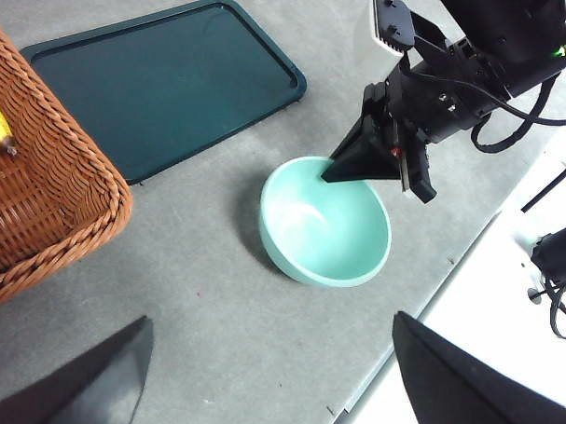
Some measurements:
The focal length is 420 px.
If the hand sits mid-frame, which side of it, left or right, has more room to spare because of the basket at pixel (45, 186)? right
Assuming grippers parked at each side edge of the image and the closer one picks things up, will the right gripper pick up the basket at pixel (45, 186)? no
